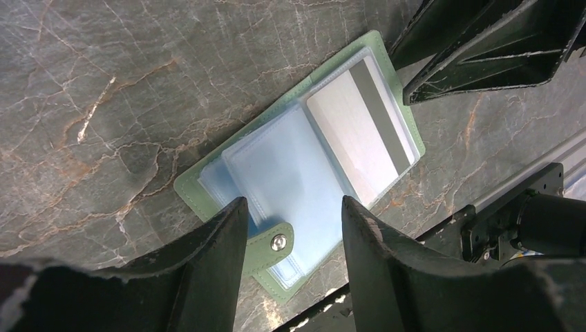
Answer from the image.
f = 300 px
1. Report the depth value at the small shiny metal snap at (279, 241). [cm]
17.2 centimeters
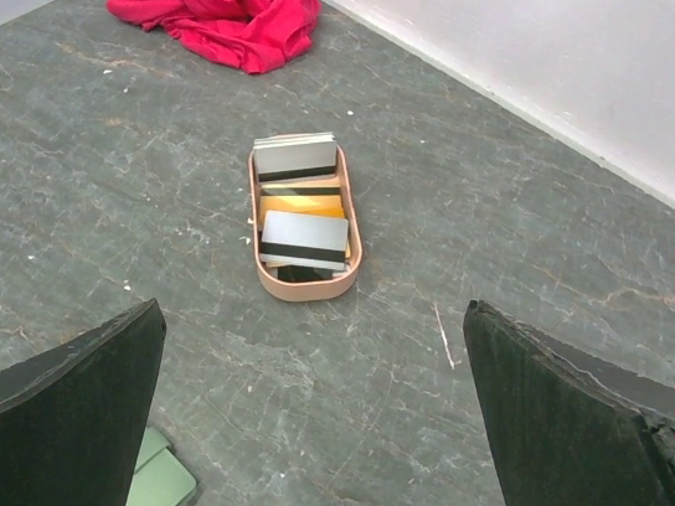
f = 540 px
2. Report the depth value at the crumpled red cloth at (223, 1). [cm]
69.2 centimeters
